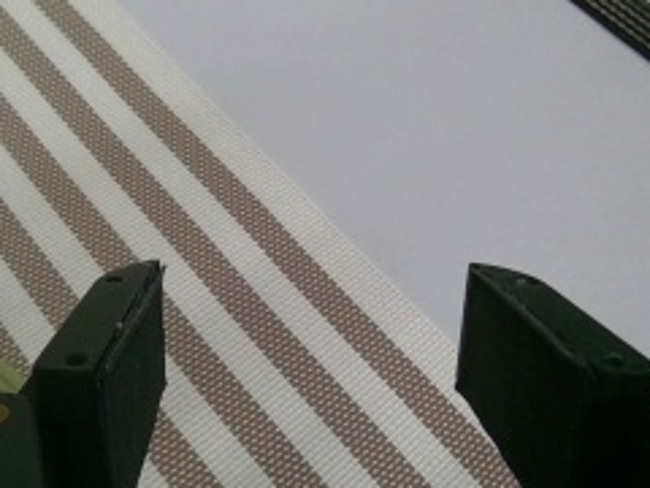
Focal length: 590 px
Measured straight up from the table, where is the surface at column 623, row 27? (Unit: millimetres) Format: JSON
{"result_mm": 0}
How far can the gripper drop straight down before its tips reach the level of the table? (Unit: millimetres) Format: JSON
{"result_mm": 69}
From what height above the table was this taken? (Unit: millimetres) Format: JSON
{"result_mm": 174}
